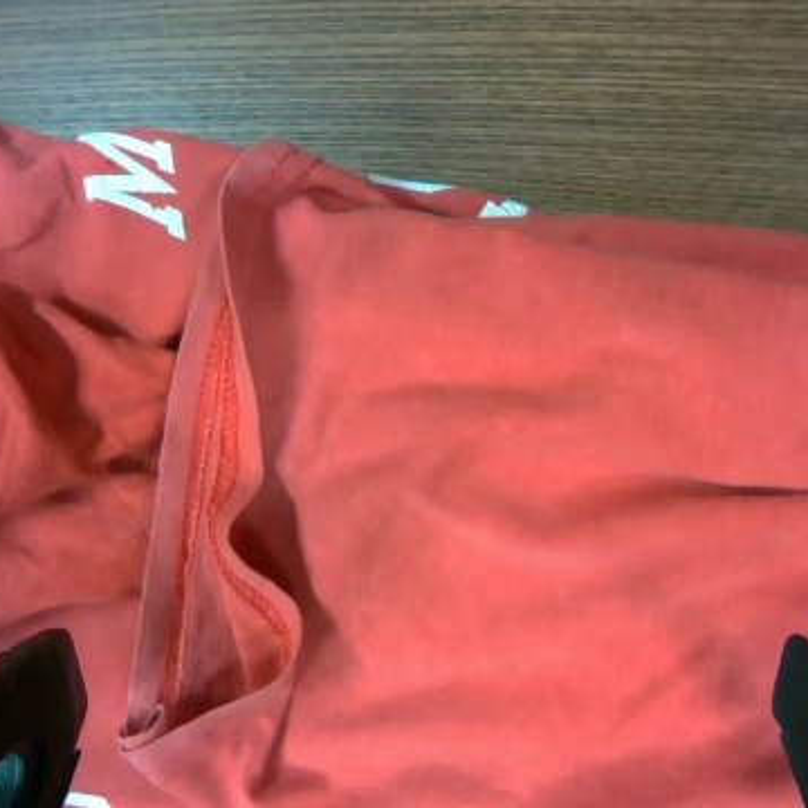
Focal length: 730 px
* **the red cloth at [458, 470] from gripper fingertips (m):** 0.11
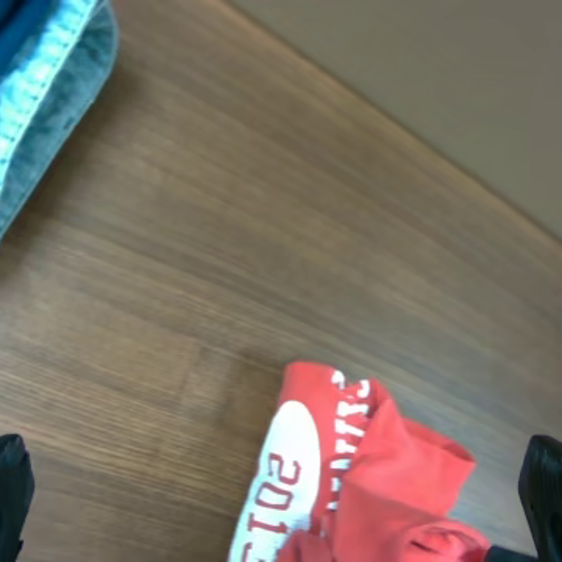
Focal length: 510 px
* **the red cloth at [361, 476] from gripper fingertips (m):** 0.26
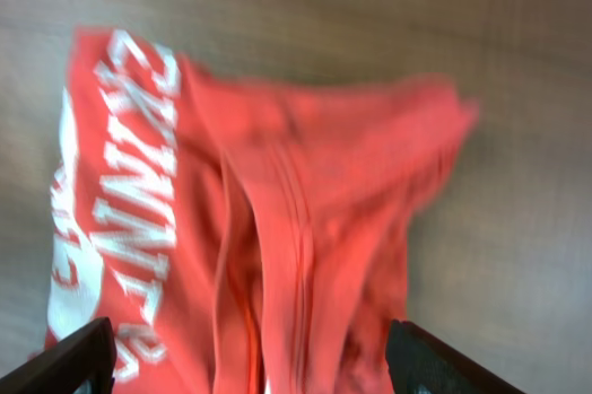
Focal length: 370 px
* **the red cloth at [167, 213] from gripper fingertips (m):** 0.11
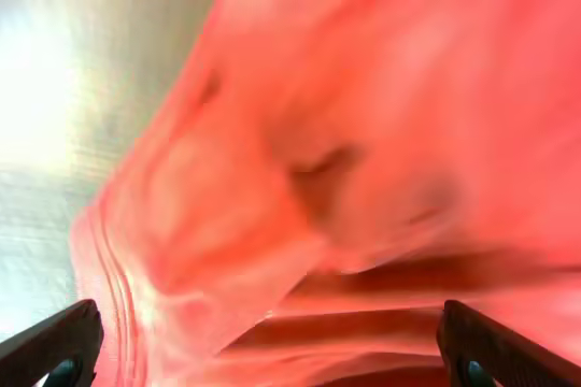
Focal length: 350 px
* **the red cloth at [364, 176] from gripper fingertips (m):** 0.09
